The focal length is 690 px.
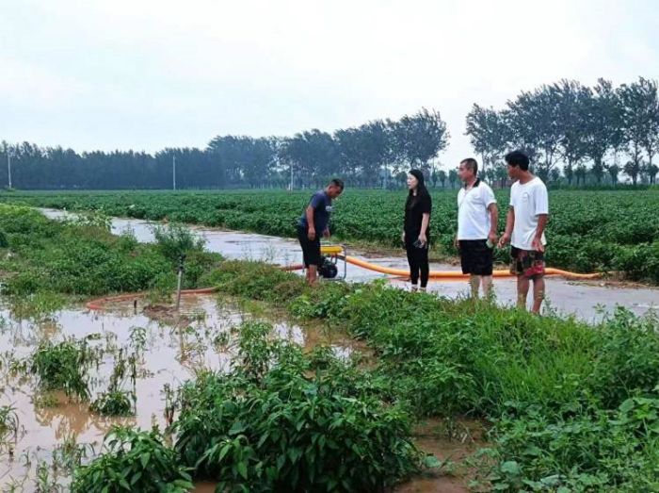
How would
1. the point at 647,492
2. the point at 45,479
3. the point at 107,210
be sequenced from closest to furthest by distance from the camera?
1. the point at 647,492
2. the point at 45,479
3. the point at 107,210

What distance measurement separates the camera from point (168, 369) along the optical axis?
582 cm

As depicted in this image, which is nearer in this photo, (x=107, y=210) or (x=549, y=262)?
(x=549, y=262)

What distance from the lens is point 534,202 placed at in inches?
256

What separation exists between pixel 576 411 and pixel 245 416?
1886 mm

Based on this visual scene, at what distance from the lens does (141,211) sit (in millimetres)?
35125

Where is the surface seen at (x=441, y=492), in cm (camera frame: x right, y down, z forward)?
(54, 119, 335)

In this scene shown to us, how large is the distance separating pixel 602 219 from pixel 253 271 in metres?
10.0

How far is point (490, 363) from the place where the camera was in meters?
4.59

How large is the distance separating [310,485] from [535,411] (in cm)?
144

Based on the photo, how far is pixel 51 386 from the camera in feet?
17.4

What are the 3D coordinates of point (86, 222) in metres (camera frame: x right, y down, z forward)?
(-7.19, -0.69, 20.41)

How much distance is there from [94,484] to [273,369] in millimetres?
1286

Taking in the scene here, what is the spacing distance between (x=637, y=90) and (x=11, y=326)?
7130 cm

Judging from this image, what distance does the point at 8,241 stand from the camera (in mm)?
16703

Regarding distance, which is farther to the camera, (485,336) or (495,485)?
(485,336)

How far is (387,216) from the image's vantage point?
21125 mm

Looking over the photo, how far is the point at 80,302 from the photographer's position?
9258 mm

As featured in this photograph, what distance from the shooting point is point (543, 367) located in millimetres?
4457

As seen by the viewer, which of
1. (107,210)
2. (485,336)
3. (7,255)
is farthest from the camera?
(107,210)

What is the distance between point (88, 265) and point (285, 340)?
20.6 ft

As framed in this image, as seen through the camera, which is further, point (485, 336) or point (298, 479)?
point (485, 336)

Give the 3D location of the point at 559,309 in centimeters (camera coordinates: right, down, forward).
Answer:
(264, 72, 791)
